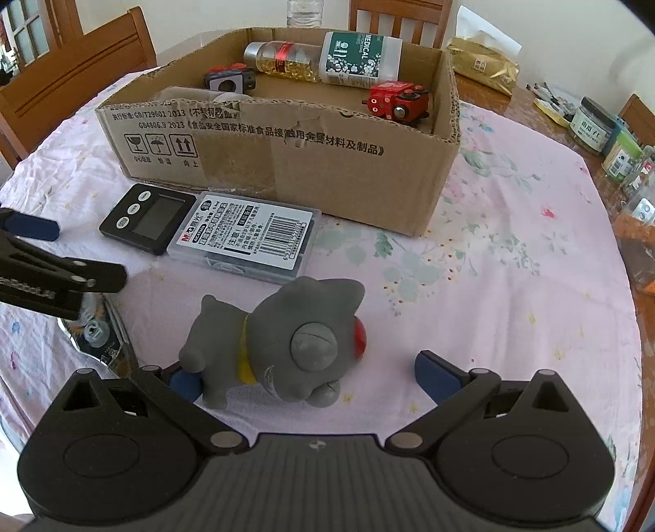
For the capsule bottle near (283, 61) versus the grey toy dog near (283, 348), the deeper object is the capsule bottle.
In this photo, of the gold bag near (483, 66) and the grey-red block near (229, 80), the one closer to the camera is the grey-red block.
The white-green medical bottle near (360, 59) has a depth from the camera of 25 cm.
